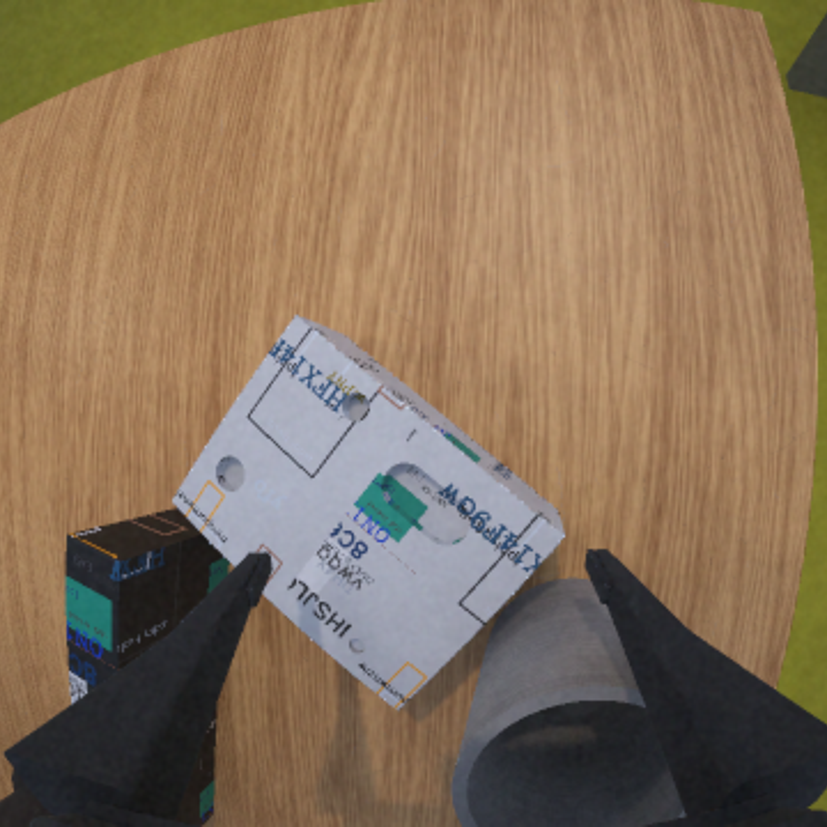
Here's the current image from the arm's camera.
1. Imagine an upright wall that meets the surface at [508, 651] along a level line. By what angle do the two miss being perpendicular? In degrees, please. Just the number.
89
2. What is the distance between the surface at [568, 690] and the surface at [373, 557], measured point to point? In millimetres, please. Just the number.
85
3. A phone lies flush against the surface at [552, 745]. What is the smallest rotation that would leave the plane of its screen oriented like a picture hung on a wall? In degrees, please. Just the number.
1
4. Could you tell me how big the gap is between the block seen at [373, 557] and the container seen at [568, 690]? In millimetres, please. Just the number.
11
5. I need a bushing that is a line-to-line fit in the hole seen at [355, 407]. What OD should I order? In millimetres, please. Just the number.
10
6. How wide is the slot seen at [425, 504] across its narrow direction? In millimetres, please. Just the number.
17
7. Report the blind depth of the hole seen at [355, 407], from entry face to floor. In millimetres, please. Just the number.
6
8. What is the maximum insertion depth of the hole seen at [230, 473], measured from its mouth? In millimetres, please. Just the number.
6
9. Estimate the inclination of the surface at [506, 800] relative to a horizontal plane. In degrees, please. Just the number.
90
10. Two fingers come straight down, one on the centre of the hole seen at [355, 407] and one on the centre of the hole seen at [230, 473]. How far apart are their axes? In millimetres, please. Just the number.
57
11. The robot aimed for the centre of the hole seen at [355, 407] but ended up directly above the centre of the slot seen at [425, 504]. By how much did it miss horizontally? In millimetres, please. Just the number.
41
